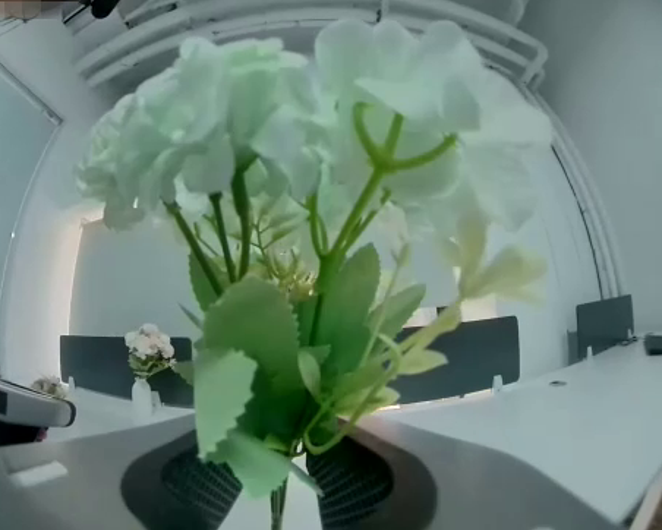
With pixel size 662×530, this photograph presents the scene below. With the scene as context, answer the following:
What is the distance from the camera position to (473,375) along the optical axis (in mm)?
622

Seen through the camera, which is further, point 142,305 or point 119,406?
point 142,305

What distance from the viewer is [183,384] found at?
549 millimetres

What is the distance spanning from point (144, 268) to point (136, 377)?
58.6 centimetres

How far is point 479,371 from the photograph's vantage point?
628mm

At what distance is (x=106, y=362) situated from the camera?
0.52 m

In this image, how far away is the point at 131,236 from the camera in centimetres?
87.0

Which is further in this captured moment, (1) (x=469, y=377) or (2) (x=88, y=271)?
(2) (x=88, y=271)

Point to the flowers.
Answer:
[306,117]

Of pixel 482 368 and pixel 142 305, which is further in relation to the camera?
pixel 142 305

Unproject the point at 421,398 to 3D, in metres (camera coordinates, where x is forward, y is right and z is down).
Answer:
(0.593, 0.289, 0.395)

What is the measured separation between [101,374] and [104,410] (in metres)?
0.20

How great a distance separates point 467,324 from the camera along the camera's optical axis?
0.67 metres

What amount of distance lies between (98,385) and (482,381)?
4.631 feet

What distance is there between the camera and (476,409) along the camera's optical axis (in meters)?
0.51

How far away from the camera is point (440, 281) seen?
39.06 inches

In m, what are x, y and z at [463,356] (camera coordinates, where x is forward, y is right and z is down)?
(0.638, 0.434, 0.276)

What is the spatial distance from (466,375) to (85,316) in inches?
68.41
